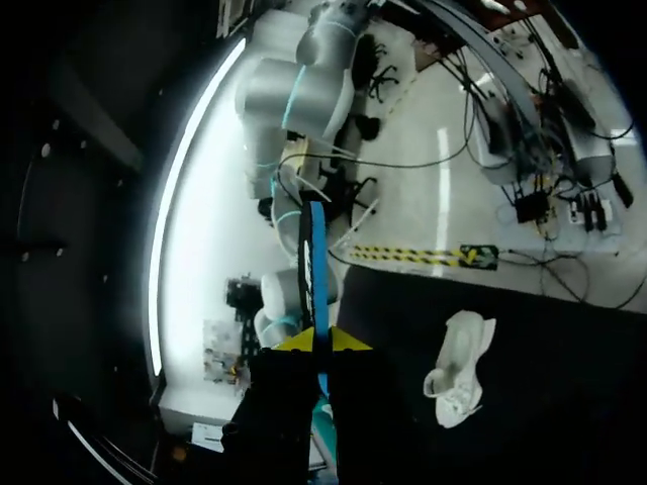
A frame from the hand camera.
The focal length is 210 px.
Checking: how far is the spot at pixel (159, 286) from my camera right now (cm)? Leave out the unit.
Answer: 251.1
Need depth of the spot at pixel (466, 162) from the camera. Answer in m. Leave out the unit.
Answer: 1.191
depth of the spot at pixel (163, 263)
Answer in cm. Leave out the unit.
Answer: 253.8
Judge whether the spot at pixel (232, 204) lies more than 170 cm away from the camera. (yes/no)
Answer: Yes.
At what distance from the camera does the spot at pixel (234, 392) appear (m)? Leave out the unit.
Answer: 2.854
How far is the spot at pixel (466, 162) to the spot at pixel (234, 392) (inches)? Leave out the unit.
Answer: 173.0
